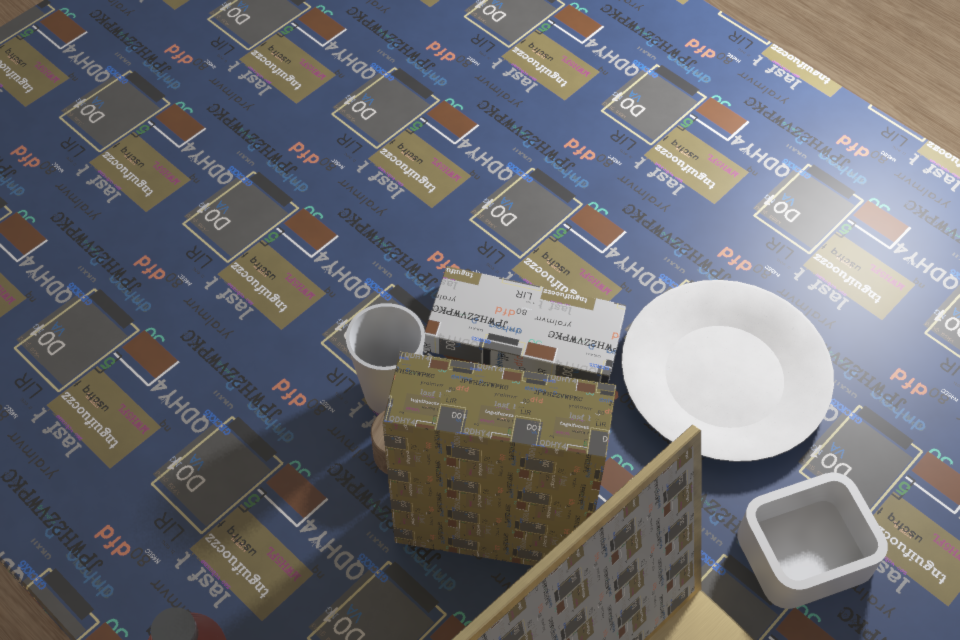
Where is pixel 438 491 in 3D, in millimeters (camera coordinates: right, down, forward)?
(-31, 130, 997)

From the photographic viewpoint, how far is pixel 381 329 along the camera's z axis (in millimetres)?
1133

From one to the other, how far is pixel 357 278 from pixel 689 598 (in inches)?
16.87

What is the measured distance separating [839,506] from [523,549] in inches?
10.75

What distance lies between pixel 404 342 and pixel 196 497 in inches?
8.66

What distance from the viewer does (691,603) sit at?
105.6 centimetres

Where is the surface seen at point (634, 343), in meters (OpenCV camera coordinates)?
(0.139, 0.021, 1.183)

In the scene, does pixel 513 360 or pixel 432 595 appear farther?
pixel 513 360

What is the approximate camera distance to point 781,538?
43.19 inches

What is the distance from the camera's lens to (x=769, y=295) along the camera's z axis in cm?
121.1

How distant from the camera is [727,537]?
1100 mm

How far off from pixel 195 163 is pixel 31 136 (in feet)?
0.567

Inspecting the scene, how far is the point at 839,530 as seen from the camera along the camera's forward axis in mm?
1101

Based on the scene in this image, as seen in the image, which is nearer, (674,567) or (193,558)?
(674,567)

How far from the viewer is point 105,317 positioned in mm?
1213

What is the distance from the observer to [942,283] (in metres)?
1.245

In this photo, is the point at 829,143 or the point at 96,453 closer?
the point at 96,453
